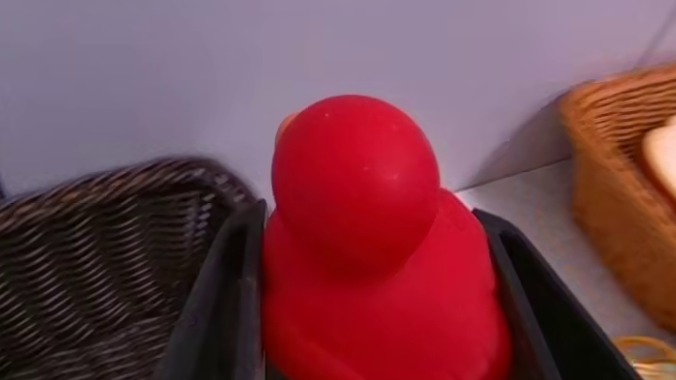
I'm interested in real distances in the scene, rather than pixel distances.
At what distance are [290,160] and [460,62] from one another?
27.0 centimetres

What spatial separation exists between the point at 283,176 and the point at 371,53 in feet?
0.74

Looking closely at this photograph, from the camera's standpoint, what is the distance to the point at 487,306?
0.355ft

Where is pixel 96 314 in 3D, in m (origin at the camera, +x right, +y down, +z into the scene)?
(-0.130, 0.067, 0.326)

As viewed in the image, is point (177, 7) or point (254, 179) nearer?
point (177, 7)

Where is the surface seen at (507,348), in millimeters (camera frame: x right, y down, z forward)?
(29, 27, 106)

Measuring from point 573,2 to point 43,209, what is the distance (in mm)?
296

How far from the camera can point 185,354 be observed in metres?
0.10

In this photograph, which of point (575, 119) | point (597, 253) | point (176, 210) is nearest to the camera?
point (176, 210)

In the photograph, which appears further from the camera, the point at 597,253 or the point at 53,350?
the point at 597,253

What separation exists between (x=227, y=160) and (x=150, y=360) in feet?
0.38

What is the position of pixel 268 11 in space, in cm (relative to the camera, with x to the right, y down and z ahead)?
(-3.0, -7.6, 27.3)

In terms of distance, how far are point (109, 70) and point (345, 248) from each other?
7.79 inches

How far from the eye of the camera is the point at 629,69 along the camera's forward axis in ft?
1.43

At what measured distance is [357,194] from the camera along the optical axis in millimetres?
94

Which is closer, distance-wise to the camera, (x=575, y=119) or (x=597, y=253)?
(x=575, y=119)

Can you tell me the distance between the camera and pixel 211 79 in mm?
287

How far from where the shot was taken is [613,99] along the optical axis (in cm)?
42.2

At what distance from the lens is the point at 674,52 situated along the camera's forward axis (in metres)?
0.44

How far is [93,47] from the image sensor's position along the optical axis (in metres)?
0.25

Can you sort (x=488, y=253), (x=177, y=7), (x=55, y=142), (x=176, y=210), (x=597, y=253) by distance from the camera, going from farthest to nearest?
(x=597, y=253) → (x=176, y=210) → (x=55, y=142) → (x=177, y=7) → (x=488, y=253)

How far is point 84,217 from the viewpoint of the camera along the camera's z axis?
29.1 cm

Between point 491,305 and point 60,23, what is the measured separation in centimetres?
20.1
